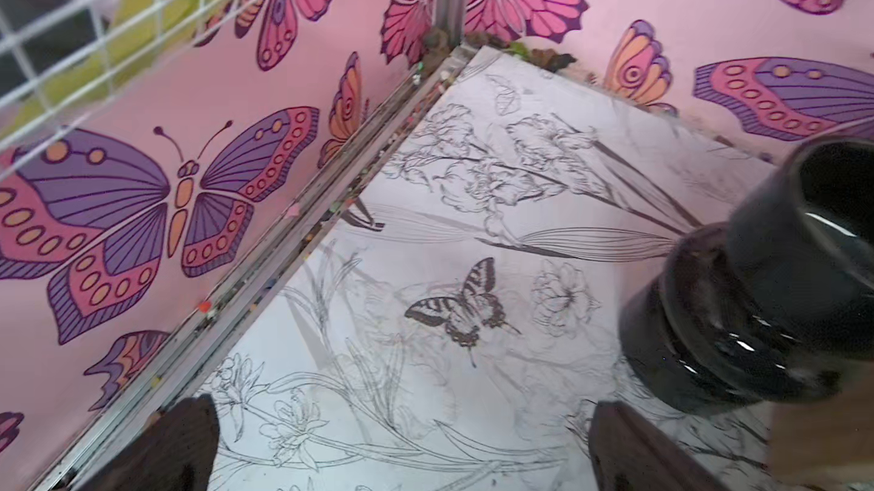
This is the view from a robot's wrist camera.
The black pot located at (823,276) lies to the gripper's right.
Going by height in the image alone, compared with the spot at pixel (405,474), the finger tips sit higher.
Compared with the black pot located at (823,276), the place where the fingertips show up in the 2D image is lower.
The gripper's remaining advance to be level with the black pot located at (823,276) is 75 millimeters.
